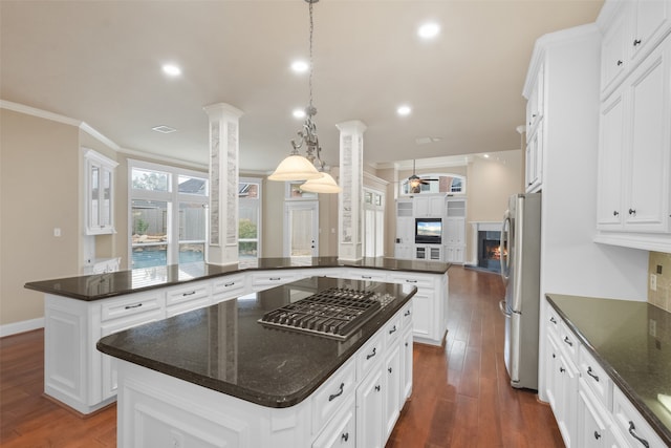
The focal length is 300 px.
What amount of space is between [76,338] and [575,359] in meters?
3.29

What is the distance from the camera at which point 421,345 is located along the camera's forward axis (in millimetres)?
3621

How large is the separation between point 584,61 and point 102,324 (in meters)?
4.06

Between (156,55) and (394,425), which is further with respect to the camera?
(156,55)

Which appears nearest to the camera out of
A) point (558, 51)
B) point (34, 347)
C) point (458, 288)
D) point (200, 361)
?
point (200, 361)

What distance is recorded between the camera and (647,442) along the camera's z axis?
963mm

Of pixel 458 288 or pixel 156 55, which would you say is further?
pixel 458 288

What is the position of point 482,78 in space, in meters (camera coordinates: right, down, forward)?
(1.46, -1.44, 3.00)

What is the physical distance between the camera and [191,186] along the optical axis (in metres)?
7.32

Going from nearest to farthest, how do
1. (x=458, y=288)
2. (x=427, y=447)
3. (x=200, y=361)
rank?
(x=200, y=361), (x=427, y=447), (x=458, y=288)

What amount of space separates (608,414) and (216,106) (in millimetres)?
4193

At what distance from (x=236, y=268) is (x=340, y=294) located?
76.2 inches

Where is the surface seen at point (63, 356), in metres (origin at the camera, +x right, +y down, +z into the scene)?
(-2.08, 1.01, 2.33)

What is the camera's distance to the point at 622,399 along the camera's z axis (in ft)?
3.73

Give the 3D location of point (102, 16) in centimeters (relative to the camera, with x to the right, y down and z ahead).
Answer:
(-165, -147, 214)

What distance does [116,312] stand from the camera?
2.32 meters

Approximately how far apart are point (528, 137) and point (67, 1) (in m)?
3.96

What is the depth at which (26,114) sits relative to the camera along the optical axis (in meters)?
3.84

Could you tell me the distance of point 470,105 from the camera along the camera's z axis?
3.69 metres

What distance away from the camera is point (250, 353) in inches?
47.2

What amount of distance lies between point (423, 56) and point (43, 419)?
4.08 m

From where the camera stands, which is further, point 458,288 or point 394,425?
point 458,288

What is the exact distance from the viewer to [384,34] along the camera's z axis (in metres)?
2.33
